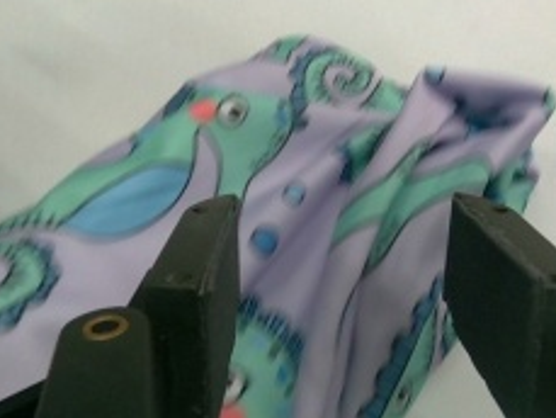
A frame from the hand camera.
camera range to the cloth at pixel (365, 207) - 14.6 cm.
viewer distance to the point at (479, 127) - 15.5 cm.
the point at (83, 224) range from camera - 13.6 cm.
